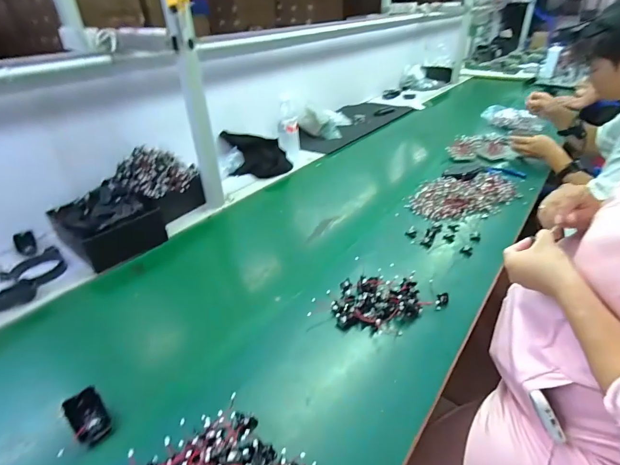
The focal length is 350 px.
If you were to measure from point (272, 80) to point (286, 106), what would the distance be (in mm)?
560

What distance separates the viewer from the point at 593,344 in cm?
43.6

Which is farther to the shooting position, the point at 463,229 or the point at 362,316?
the point at 463,229

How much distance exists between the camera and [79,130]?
1.085 m

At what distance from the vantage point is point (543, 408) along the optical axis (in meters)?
0.492

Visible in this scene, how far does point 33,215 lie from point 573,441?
132.1 cm

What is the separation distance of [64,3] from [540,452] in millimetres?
1519

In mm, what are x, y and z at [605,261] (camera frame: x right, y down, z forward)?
(386, 38, 458)

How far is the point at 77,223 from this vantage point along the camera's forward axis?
0.801 meters

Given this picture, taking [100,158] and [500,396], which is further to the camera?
[100,158]

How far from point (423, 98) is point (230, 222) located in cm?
164.4

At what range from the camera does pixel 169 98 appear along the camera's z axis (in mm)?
1134

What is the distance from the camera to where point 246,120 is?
1.567 metres

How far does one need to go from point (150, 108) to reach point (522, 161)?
1.272 m

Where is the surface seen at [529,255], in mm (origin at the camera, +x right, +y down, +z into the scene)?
(325, 34, 521)

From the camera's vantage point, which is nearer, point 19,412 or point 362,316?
point 362,316

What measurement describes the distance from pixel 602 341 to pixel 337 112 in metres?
1.496

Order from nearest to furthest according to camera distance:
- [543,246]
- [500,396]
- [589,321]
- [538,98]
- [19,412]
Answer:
[589,321] < [543,246] < [500,396] < [19,412] < [538,98]

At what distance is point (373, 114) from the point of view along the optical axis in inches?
68.11

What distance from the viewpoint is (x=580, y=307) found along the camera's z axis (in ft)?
1.478

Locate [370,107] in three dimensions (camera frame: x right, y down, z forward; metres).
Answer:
(0.305, -0.634, 1.793)

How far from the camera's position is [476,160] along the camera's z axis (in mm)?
1203

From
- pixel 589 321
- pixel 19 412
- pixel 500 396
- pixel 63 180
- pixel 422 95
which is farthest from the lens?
pixel 422 95
